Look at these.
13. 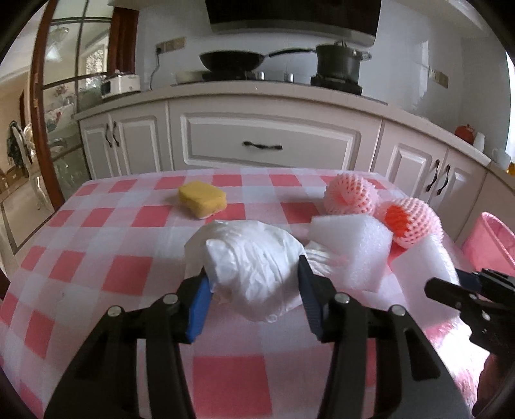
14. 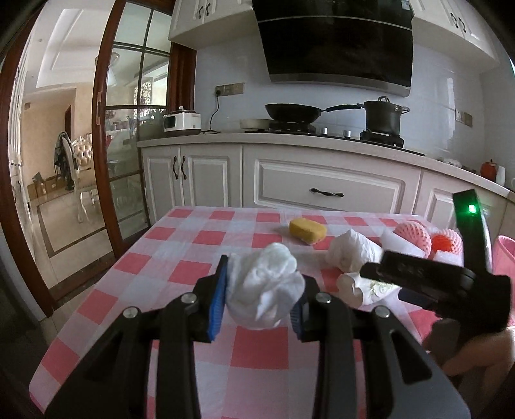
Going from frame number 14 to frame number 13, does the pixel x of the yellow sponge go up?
no
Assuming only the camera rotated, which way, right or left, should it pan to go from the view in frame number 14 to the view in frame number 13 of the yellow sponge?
right
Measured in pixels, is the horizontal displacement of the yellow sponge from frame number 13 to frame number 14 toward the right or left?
right
